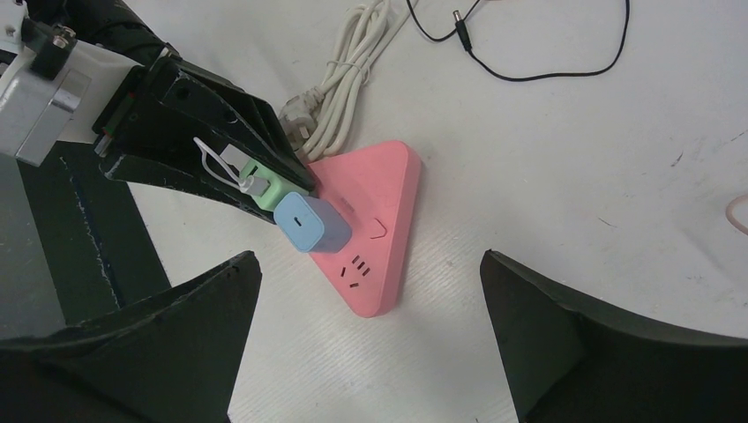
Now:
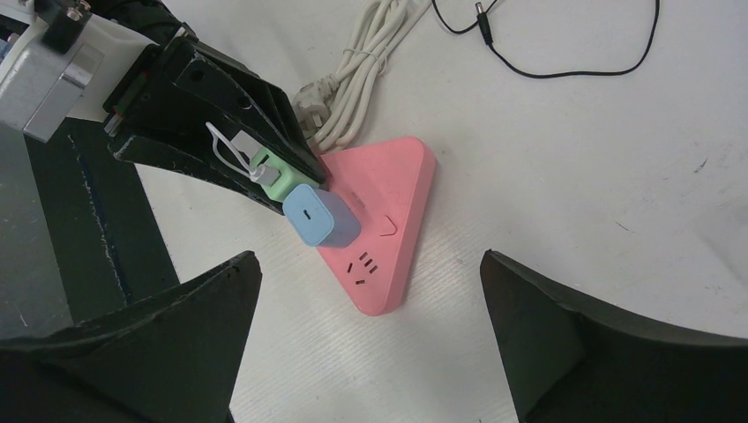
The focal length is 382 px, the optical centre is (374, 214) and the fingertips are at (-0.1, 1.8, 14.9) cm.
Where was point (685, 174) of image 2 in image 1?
[663, 169]
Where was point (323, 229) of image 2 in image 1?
[314, 235]
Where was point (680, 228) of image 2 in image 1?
[660, 221]
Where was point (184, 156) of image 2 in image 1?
[175, 172]
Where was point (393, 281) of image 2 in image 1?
[386, 283]
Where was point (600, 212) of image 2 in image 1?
[583, 209]
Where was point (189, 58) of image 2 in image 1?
[174, 77]
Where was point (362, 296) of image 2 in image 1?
[357, 299]
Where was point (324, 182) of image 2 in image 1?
[313, 190]
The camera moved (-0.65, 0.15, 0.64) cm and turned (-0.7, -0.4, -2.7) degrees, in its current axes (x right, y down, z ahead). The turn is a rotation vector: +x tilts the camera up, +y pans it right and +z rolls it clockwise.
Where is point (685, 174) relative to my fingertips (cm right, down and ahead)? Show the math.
Match in image 1: (663, 169)
Lens distortion: small, but the shift is too small to rely on once the turn is undone
Depth ≈ 26.9 cm
Right of the camera ≈ 22.2 cm
Down from the camera ≈ -2.9 cm
From the fingertips = (right, down, depth) - fingertips = (22.2, -2.9, 26.9) - (-0.1, 1.8, 14.9) = (22.3, -4.7, 12.0) cm
Would closing now pinch that exact spot? no
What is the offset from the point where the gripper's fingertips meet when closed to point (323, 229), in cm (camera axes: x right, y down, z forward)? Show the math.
Match in image 1: (314, 235)
Lens distortion: small
Without the rotation = (314, 235) rotated by (0.7, 0.4, 2.7) degrees = (316, 228)
Shift in x = 316 - 323 = -7 px, too small to triangulate
Depth ≈ 25.3 cm
Right of the camera = (x - centre x) * depth / focal length = (323 - 374) * 25.3 / 382 = -3.4 cm
Down from the camera = (y - centre y) * depth / focal length = (229 - 214) * 25.3 / 382 = 1.0 cm
From the fingertips = (right, down, depth) - fingertips = (-3.4, 1.0, 25.3) - (-0.1, 1.8, 14.9) = (-3.3, -0.8, 10.4) cm
Would closing now pinch that exact spot? no
